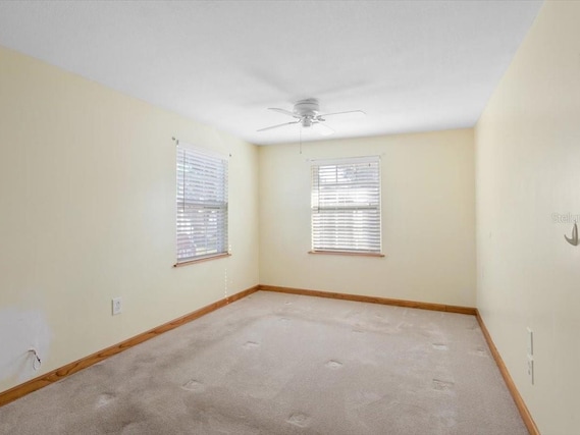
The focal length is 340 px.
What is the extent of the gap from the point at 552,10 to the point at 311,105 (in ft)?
5.95

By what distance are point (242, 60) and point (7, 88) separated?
5.01 ft

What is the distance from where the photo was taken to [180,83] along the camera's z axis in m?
2.71

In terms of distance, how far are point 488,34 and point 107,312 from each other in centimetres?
339

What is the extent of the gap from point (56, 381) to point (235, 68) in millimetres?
2589

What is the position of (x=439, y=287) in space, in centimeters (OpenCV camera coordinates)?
(185, 87, 430)

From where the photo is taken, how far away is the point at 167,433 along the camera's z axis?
6.07 feet

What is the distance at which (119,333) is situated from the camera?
2941 mm

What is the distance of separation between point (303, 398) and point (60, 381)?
5.70 ft

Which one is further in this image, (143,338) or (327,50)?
(143,338)

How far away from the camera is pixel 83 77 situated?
260cm

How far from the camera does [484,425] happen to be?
77.6 inches

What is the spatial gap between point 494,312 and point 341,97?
225cm

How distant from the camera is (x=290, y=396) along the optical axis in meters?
2.24

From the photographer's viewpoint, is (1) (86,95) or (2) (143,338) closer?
(1) (86,95)

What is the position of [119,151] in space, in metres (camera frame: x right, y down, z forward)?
(-1.50, -0.58, 2.94)

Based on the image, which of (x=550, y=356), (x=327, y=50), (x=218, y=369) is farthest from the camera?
(x=218, y=369)

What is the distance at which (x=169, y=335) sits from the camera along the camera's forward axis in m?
3.31

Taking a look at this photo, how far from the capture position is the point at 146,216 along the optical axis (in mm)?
3233

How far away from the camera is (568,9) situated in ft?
4.71

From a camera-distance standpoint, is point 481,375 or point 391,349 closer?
point 481,375

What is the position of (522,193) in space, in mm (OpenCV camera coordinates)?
(1382, -146, 2084)

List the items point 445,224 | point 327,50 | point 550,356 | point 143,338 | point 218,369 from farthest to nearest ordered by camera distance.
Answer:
point 445,224 → point 143,338 → point 218,369 → point 327,50 → point 550,356
